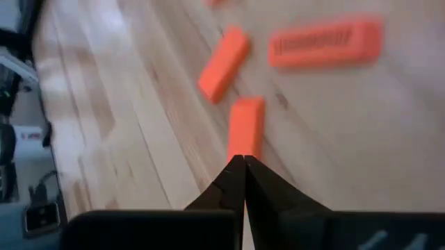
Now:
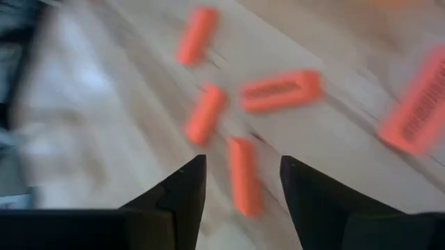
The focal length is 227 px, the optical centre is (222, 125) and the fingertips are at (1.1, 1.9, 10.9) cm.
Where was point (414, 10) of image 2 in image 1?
out of view
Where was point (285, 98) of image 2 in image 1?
[328, 54]
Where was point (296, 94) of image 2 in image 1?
[345, 51]
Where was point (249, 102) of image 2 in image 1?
[278, 55]
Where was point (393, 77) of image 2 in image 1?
out of view
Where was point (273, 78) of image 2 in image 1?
[316, 28]
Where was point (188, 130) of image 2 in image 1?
[200, 82]
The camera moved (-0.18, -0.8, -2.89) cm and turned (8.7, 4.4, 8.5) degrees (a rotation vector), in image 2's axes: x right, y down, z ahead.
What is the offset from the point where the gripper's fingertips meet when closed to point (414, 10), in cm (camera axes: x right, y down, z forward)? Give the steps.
Match in image 1: out of view, so can't triangulate
Estimated depth ~ 13.2 cm
Right of the camera ~ 11.3 cm
Down from the camera ~ -6.8 cm
Offset = (right, down, depth) - fingertips = (11.3, -6.8, 13.2) - (1.1, 1.9, 10.9) = (10.2, -8.7, 2.3) cm
If I closed now, would that point be between the fingertips? no
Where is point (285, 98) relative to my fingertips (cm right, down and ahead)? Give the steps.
Match in image 1: (328, 54)
Lens distortion: small
Without the rotation = (328, 54) rotated by (-8.7, -4.4, -8.5) degrees = (296, 79)
Parallax in y = 79 - 98 = -19 px
Pixels from centre = 79 - 125 = -46 px
Depth = (focal length * move down - pixels from centre * move ahead) / parallax = (227 * (-0.8) - (-46) * (-2.89)) / (-19) = (-181.6 - 132.94) / (-19) = -314.54 / (-19) = 16.6 cm
Right of the camera = (x - centre x) * depth / focal length = (285 - 222) * 16.6 / 227 = 4.6 cm
Down from the camera = (y - centre y) * depth / focal length = (98 - 125) * 16.6 / 227 = -2.0 cm
Offset = (right, down, depth) - fingertips = (4.6, -2.0, 16.6) - (1.1, 1.9, 10.9) = (3.5, -3.9, 5.7) cm
If I closed now, would that point be between the fingertips? no
